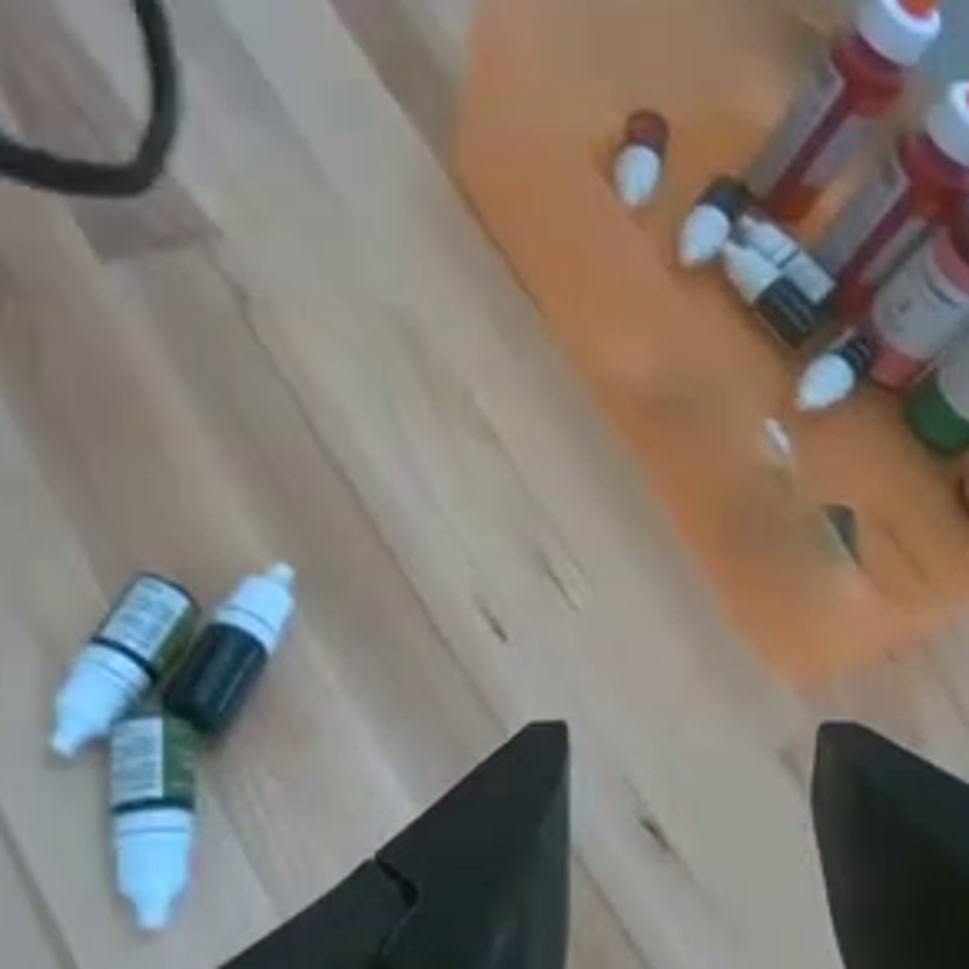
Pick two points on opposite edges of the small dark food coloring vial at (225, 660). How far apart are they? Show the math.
Physical size ≈ 4.9 cm
Endpoints: (188, 722), (282, 566)
Size in pixels = √((282 − 188)² + (722 − 566)²) = 182 px
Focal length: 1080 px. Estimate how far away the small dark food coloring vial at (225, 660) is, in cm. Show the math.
Depth = focal length × physical size / size in pixels = 1080 × 4.9 / 182 = 29.1 cm
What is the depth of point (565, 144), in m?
0.339
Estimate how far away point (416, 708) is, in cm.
30.4
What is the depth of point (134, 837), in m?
0.247
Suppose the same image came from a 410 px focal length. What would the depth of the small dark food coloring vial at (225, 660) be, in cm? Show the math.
Depth = focal length × physical size / size in pixels = 410 × 4.9 / 182 = 11.0 cm
